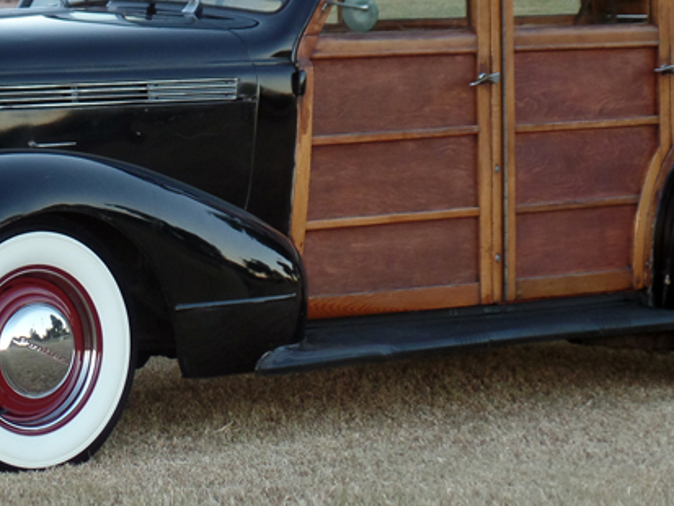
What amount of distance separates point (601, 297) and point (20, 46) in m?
2.19

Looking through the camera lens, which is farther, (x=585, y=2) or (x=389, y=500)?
(x=585, y=2)

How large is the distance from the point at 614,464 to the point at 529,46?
1504 millimetres

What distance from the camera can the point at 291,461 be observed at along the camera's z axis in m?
4.68

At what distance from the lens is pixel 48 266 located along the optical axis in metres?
4.48

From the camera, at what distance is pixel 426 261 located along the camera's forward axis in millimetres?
5416

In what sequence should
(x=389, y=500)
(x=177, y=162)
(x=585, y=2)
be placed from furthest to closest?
1. (x=585, y=2)
2. (x=177, y=162)
3. (x=389, y=500)

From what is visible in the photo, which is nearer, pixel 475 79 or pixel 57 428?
pixel 57 428

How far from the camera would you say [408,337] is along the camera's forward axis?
516 centimetres

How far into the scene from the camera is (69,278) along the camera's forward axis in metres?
4.54

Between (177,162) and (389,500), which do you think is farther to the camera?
(177,162)

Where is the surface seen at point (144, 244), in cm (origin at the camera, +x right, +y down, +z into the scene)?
(-53, -2, 462)

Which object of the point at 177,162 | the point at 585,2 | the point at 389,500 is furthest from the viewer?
the point at 585,2

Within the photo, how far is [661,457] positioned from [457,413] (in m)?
0.81

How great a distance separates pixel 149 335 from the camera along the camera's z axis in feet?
15.9

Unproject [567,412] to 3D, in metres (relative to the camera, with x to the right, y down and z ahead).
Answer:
(0.74, 0.51, 5.50)

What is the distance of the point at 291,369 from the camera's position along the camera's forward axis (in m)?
4.85

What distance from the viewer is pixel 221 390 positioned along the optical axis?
5814 millimetres

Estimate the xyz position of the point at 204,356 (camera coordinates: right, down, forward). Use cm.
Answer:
(-38, 30, 479)

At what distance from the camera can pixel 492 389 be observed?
19.2ft

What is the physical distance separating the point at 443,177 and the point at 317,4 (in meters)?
0.70

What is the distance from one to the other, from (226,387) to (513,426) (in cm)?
113

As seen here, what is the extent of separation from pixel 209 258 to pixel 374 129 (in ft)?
2.70
